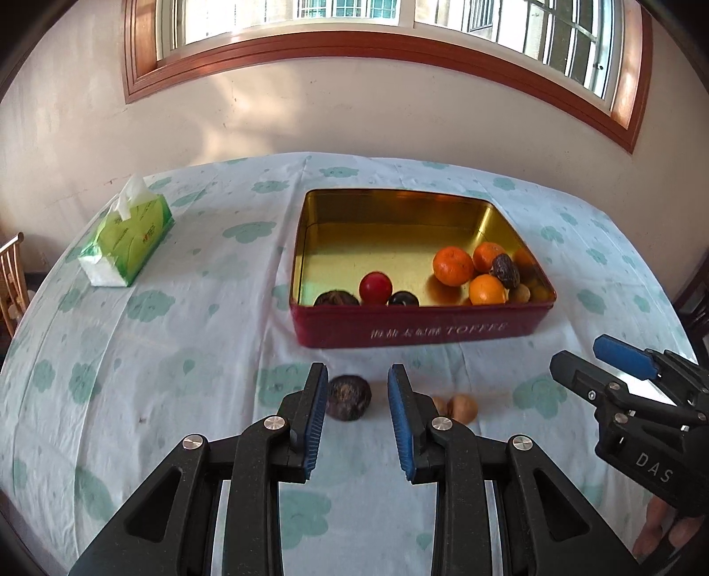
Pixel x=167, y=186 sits 41.8 centimeters from the camera.
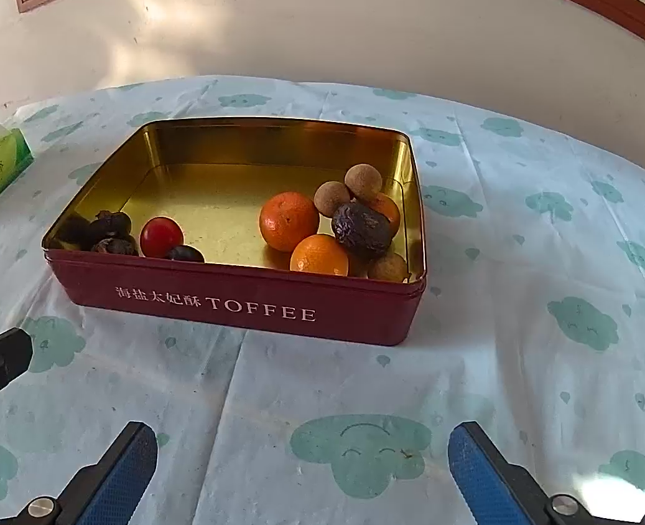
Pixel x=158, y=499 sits 14.5 centimeters from the camera.
